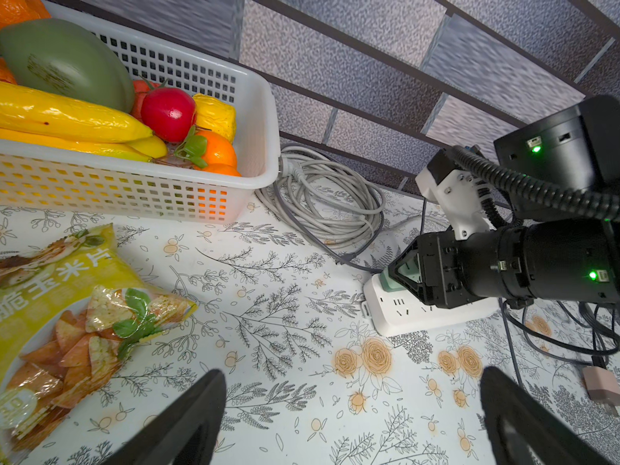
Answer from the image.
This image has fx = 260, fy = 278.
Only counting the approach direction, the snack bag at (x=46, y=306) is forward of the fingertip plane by 8 cm.
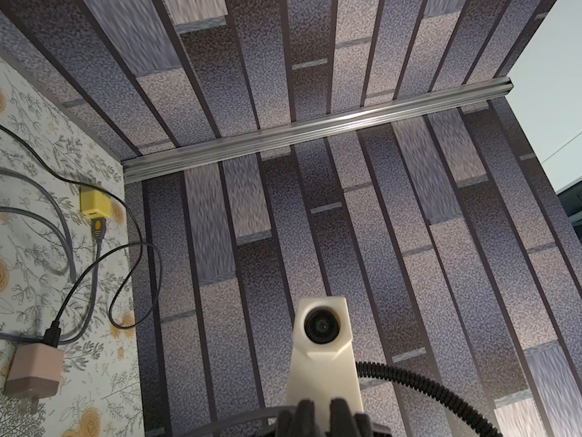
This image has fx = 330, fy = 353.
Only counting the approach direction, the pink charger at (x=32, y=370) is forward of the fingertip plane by 17 cm.
